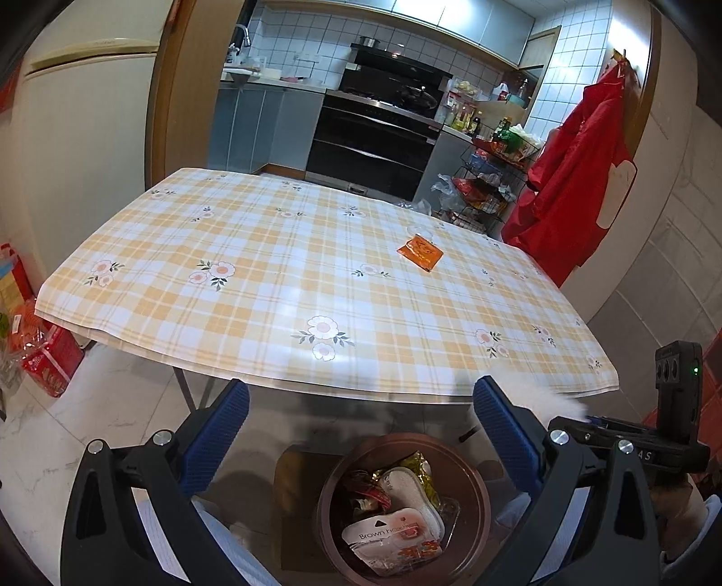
Input: what is distance between the surface at 394,417 and the surface at 464,71
I need it in inches.
Output: 108.7
Input: Tell me the distance from the viewpoint to the surface at 394,417. I need it in inches.
Output: 32.1
Input: If you measured from the camera, how much farther would the surface at 464,71 be than the surface at 215,125 in inches?
Output: 29.7
